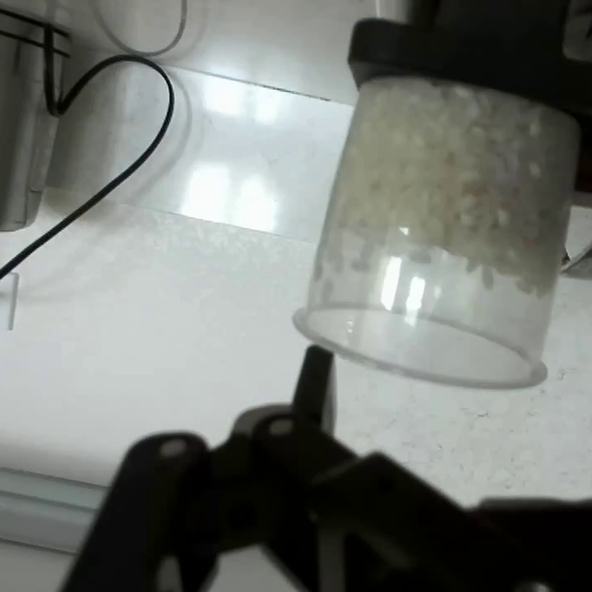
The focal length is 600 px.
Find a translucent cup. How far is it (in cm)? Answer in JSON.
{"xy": [441, 245], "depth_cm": 13.1}
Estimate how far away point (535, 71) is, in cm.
12.5
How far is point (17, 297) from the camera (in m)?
0.69
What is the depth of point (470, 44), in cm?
12.4
